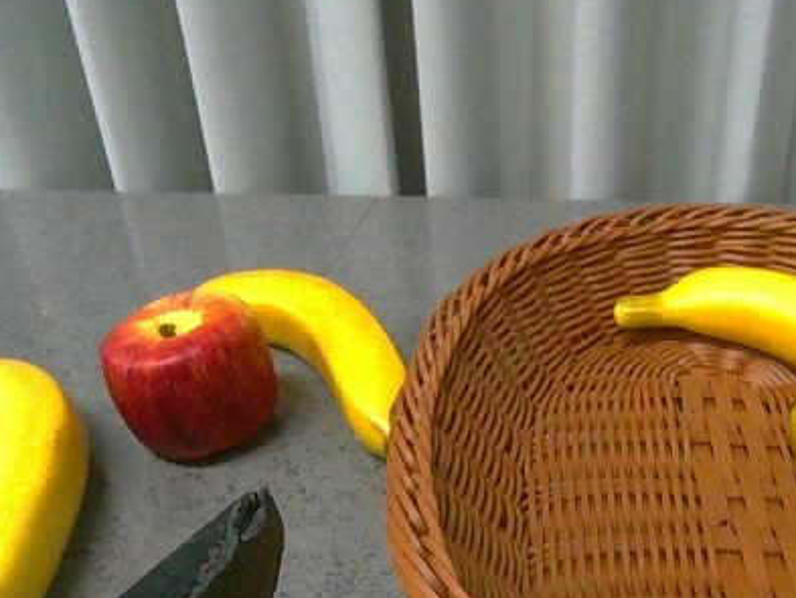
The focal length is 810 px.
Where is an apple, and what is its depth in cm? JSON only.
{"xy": [189, 376], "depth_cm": 32.4}
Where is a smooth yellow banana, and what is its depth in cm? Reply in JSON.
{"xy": [792, 317], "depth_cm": 36.7}
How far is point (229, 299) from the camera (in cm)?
36.2
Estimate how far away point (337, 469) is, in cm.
34.3
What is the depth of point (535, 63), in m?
0.61
